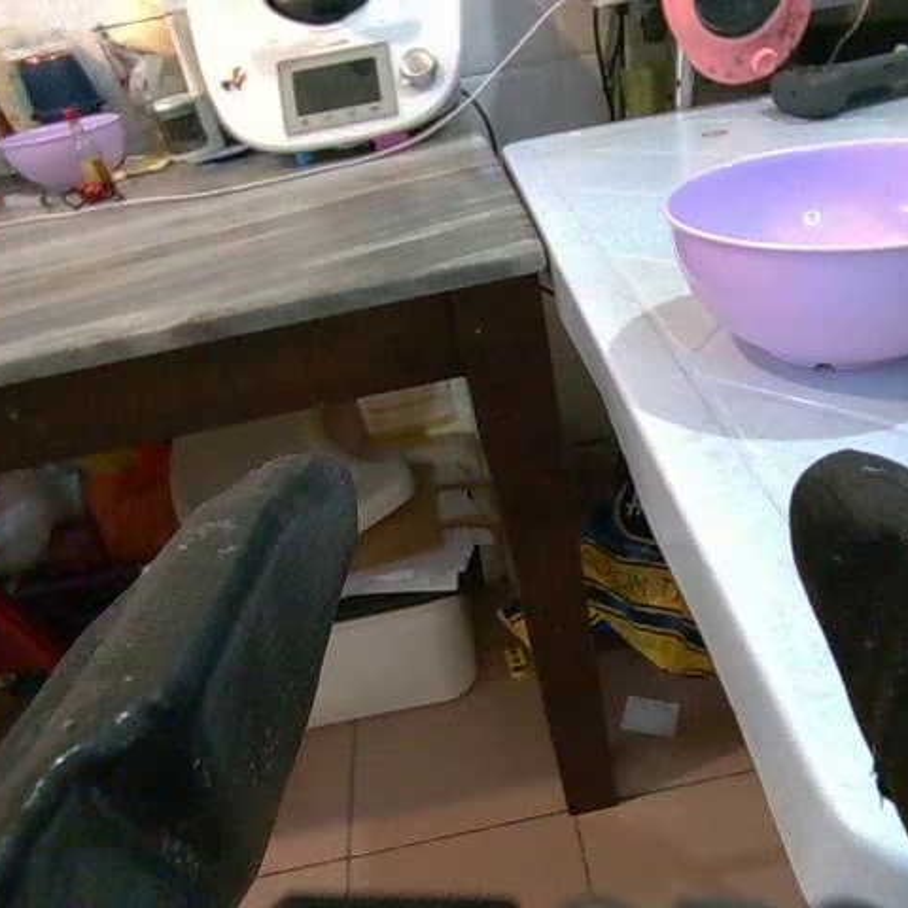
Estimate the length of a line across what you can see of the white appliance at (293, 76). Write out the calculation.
Actual size ≈ 26.3 cm
Edges: (203, 76), (458, 76)
Size in the image = 458 - 203 = 255 px
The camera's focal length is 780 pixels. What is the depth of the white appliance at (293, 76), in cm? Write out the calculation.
Depth = focal length * actual size / size in the image = 780 * 26.3 / 255 = 80.4 cm
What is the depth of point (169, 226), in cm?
67.8
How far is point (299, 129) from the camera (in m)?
0.775
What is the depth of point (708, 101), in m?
0.762
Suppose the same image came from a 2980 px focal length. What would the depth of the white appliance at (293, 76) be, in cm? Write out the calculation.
Depth = focal length * actual size / size in the image = 2980 * 26.3 / 255 = 307.3 cm
